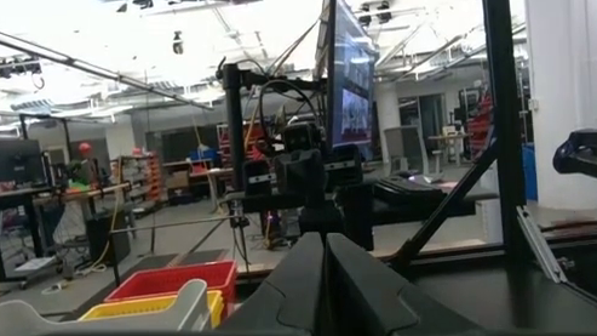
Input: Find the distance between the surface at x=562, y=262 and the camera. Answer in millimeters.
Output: 567
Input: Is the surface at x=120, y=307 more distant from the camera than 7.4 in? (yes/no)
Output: Yes
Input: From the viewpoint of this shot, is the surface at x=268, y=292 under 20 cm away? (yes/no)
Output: Yes
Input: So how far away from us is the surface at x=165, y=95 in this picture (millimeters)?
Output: 4527
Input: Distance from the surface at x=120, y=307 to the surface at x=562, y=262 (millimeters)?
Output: 601
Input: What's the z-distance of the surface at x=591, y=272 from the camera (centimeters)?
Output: 53.5
